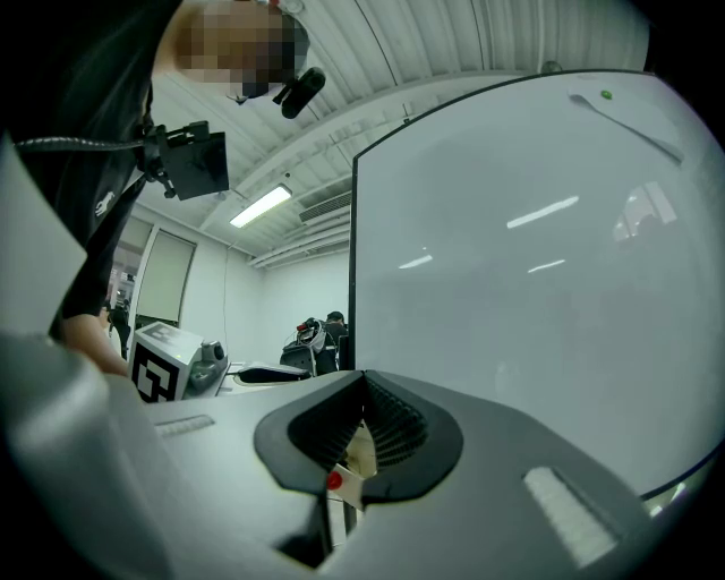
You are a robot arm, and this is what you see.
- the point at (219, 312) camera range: 103.2 inches
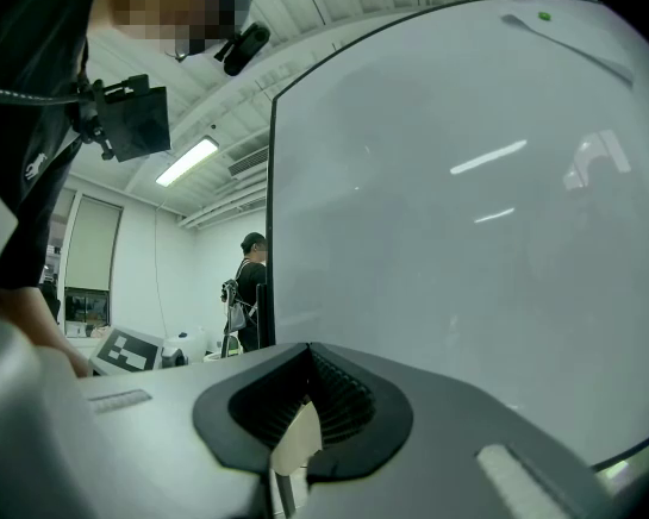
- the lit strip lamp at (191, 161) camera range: 58.7 inches
